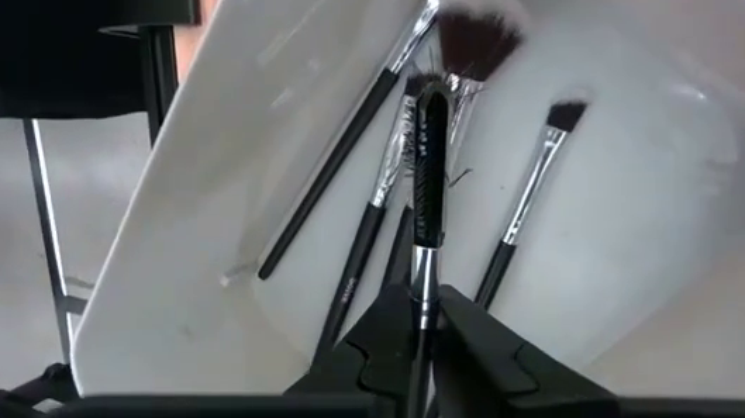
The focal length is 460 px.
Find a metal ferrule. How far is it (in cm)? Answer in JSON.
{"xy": [554, 135], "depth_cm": 14.5}
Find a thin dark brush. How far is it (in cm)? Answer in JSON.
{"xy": [566, 111], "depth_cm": 14.2}
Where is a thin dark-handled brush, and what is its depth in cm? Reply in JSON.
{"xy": [423, 290], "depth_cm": 9.1}
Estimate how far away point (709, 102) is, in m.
0.128
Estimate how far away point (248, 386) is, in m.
0.170
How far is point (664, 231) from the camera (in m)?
0.140
